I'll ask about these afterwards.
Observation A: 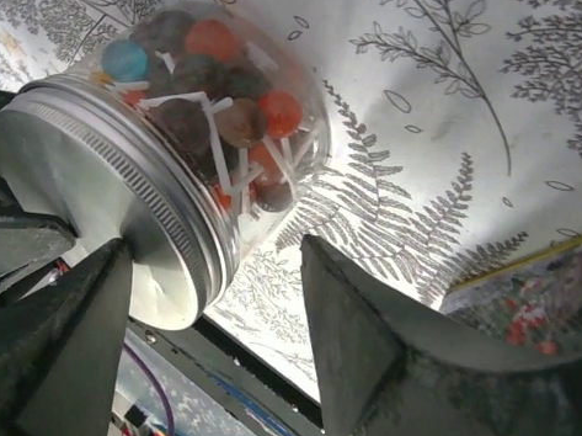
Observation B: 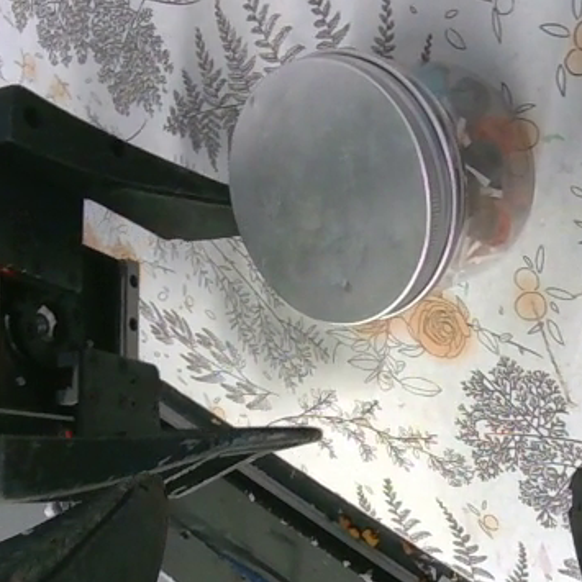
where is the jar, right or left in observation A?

Left.

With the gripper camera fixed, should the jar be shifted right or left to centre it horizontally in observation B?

Left.

